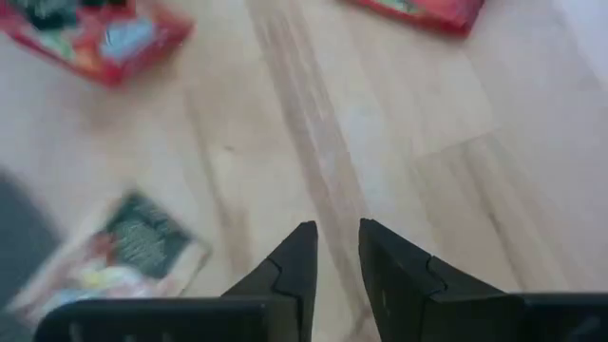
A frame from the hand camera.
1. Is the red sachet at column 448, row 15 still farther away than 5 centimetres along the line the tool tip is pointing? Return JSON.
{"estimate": true}
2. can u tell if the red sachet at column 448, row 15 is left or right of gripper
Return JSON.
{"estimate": "right"}
